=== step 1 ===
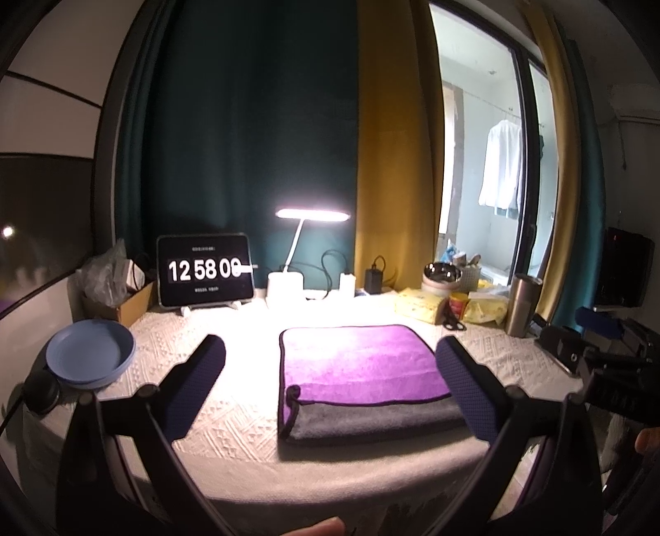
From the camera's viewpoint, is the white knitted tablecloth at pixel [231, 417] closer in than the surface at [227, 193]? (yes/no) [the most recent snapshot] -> Yes
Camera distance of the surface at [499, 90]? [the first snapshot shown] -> Estimated at 172.6 centimeters.
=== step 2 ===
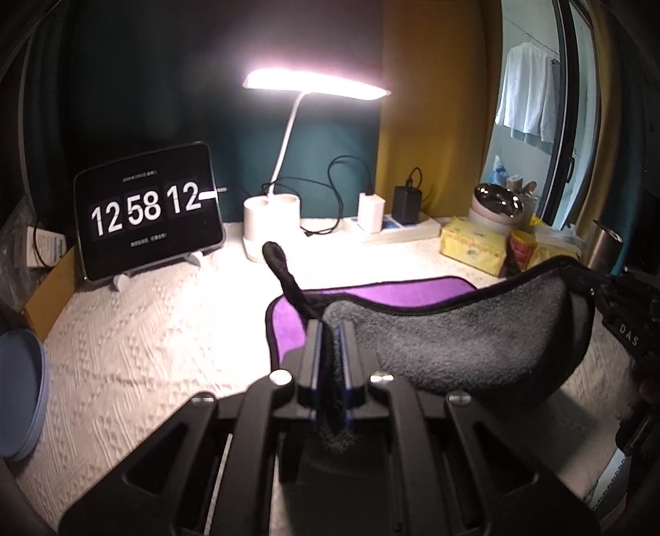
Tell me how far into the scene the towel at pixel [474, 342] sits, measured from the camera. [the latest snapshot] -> 12.9 centimeters or so.
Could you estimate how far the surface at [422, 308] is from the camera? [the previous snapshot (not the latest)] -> Looks like 58.9 centimeters.
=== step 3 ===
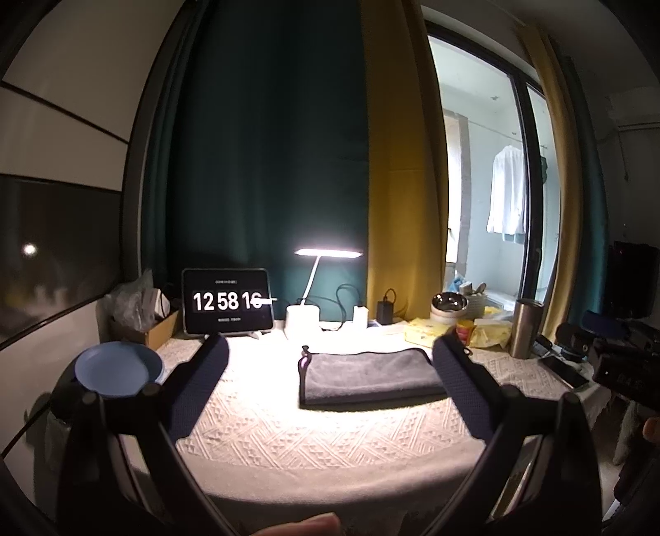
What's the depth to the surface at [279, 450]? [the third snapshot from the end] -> Maybe 23.6 centimeters.
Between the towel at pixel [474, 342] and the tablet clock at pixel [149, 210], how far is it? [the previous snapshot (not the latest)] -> Just about 42.0 centimeters.
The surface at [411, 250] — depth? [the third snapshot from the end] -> 71.4 centimeters from the camera.
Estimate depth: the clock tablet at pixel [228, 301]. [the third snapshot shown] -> Looks like 63.1 centimeters.
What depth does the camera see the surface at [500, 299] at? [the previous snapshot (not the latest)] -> That's 15.8 centimeters.
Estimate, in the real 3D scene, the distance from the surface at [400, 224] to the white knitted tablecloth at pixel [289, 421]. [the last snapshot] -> The distance is about 60.5 centimeters.
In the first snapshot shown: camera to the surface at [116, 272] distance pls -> It's about 38.2 centimeters away.
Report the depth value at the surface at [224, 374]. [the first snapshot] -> Approximately 35.6 centimeters.
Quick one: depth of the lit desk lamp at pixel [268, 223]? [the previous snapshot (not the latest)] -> 38.4 centimeters.
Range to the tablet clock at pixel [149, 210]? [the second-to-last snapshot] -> Its depth is about 30.5 centimeters.
